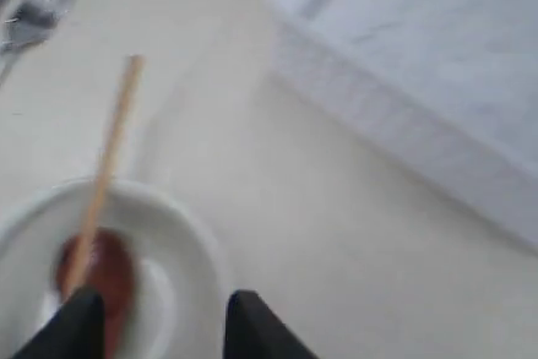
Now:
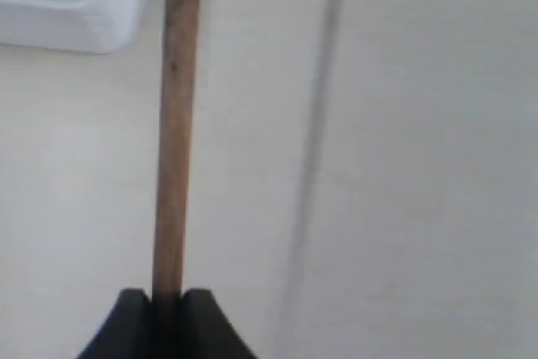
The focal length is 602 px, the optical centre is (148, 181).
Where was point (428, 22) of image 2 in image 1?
out of view
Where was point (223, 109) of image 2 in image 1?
out of view
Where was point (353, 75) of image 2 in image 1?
out of view
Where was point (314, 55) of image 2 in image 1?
out of view
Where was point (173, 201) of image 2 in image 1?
moved
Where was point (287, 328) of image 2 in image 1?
out of view
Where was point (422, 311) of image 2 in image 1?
out of view
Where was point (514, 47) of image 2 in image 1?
out of view
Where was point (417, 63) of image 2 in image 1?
out of view
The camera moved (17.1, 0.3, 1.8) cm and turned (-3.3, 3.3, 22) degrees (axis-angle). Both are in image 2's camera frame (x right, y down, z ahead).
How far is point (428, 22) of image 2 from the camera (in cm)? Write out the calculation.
In image 1: out of view, so can't triangulate
Depth ~ 27.2 cm
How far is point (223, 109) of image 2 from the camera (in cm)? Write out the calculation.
In image 1: out of view, so can't triangulate
Depth ~ 27.9 cm
